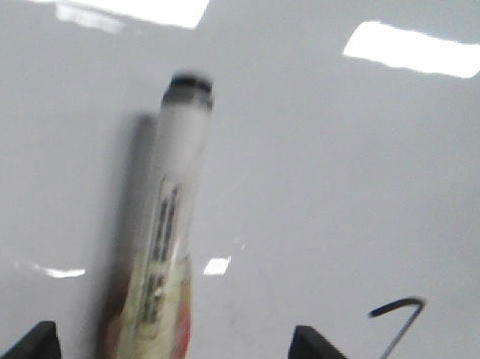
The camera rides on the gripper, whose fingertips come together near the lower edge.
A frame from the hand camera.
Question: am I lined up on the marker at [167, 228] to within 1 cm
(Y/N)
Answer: N

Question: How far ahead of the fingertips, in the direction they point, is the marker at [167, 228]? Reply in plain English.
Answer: Along where the gripper points, the separation between its tips and the marker at [167, 228] is 2.8 cm.

